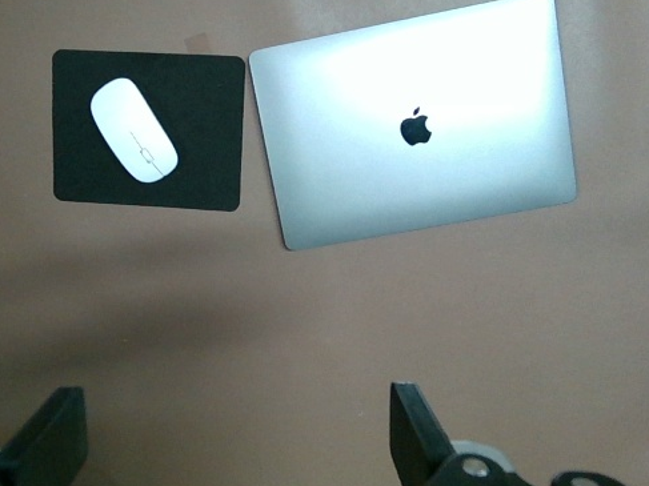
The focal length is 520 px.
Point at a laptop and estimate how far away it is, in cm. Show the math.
Position in the image: (424, 121)
Opposite edges: (266, 150), (564, 95)
Span in pixels = sqrt((564 - 266)^2 + (150 - 95)^2) = 303 px
Real span ≈ 30.2 cm
Distance = focal length * real span / span in pixels = 520 * 30.2 / 303 = 51.8 cm
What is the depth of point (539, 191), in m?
0.526
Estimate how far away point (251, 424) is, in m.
0.591
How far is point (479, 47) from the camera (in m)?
0.509
